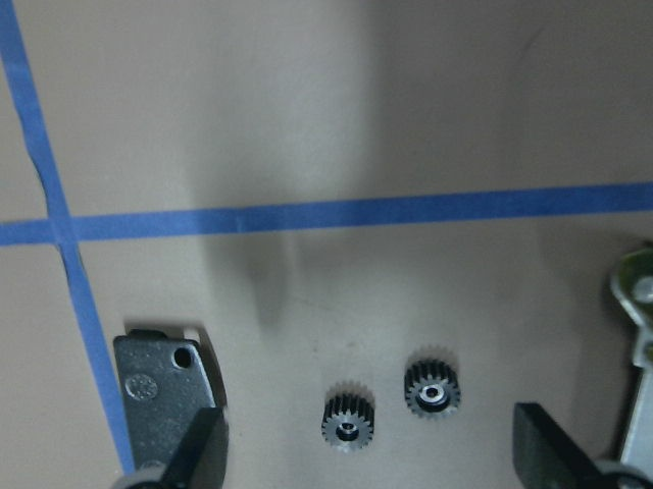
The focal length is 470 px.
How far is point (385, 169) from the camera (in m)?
0.18
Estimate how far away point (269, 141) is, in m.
0.18
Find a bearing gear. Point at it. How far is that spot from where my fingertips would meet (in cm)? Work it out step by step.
Where the fingertips would meet: at (365, 415), depth ≈ 16.0 cm
Bearing gear: at (432, 391), depth ≈ 20.4 cm
Ahead = object depth - fingertip depth = 20.4 - 16.0 = 4.4 cm
Right of the fingertips ≈ 3.2 cm
Down from the fingertips ≈ 0.5 cm
Total distance = sqrt(ahead^2 + right^2 + down^2) = sqrt(4.4^2 + 3.2^2 + 0.5^2) = 5.5 cm
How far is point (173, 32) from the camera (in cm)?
17.4
